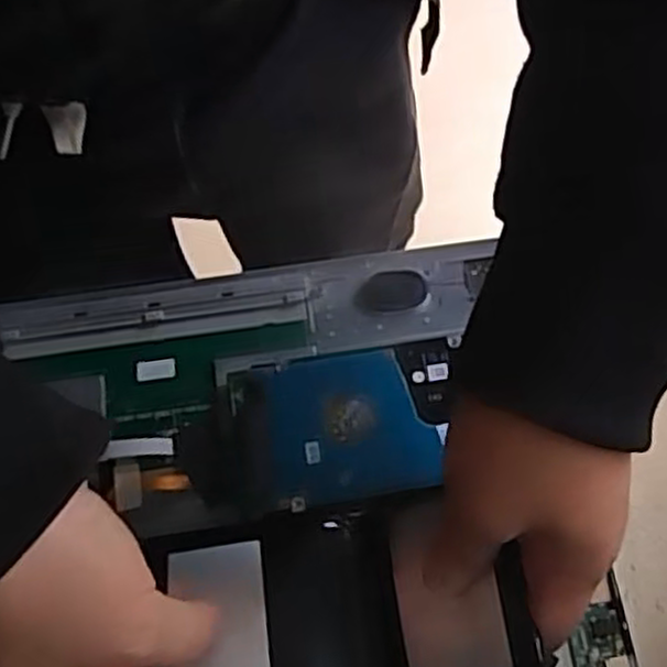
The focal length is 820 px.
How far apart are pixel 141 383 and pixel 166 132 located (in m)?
0.163

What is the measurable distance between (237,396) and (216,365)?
1.9 centimetres

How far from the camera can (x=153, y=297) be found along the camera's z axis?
39.2 cm

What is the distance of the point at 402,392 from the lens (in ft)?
1.155

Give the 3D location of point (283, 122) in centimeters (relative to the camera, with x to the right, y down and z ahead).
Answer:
(-2.6, -12.2, 50.6)

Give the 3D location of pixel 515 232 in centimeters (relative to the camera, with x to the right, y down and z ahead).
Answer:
(6.0, -3.2, 26.6)

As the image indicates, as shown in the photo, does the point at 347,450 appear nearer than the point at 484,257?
Yes

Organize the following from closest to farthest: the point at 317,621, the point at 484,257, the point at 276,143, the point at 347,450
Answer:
the point at 317,621, the point at 347,450, the point at 484,257, the point at 276,143

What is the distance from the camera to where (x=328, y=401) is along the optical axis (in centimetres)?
35.5

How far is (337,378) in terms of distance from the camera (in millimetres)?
360

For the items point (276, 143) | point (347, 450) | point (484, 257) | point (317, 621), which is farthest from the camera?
point (276, 143)

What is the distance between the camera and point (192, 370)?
37.8cm

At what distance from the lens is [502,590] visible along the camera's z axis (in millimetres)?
278

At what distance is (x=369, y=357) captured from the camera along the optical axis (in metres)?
0.363

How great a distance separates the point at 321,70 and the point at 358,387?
0.746ft

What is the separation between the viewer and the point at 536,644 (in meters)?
0.266

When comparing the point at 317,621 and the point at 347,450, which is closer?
the point at 317,621

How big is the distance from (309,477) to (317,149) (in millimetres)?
265

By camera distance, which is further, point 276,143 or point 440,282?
point 276,143

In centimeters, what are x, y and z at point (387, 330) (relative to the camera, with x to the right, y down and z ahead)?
(2.6, 0.0, 37.7)

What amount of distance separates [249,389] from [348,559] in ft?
0.288

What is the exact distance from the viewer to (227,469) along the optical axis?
13.85 inches

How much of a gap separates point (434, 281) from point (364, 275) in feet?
0.107
